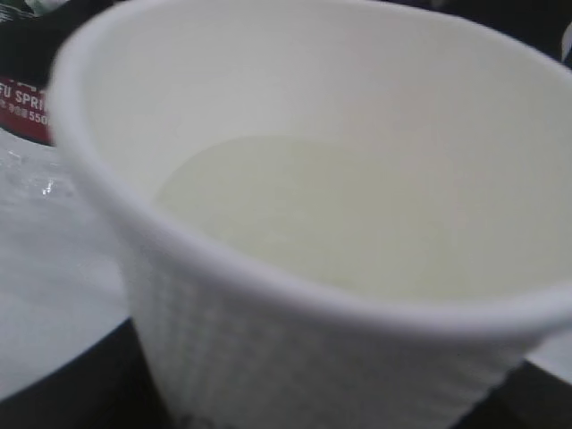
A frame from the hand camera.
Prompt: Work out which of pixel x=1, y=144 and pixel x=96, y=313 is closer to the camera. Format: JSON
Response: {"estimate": "pixel x=96, y=313"}

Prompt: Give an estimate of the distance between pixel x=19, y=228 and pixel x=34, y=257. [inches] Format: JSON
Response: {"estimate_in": 1}

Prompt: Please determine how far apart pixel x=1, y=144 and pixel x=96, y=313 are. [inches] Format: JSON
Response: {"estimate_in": 7}

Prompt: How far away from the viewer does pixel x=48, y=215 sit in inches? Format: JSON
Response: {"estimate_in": 11}

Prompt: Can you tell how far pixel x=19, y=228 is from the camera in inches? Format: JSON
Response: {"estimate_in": 11}

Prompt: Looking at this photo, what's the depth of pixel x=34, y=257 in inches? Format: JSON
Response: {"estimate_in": 10}

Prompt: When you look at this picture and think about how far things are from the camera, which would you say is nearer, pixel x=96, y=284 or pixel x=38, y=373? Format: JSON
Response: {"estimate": "pixel x=38, y=373"}

